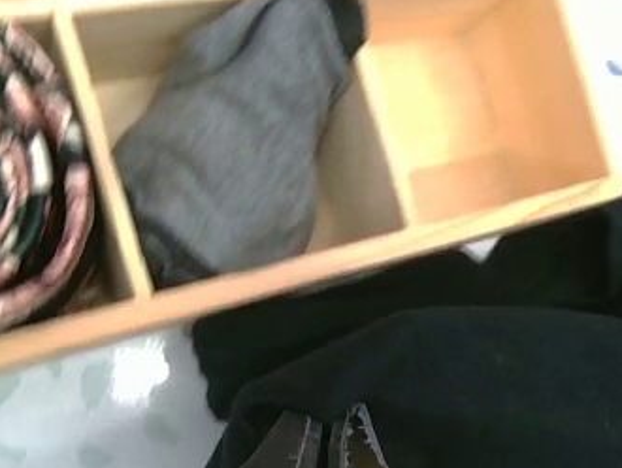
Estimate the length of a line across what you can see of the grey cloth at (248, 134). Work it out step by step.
Actual size ~ 4.8 cm
Endpoints: (147, 107), (316, 152)
Size in pixels = sqrt((316 - 147)**2 + (152 - 107)**2) = 175 px
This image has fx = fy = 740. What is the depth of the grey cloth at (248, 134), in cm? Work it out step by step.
Distance = focal length * actual size / size in pixels = 740 * 4.8 / 175 = 20.3 cm
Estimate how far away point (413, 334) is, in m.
0.18
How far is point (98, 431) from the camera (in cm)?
21.5
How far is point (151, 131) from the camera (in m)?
0.20
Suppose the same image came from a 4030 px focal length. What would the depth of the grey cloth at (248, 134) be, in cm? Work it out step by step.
Distance = focal length * actual size / size in pixels = 4030 * 4.8 / 175 = 110.5 cm
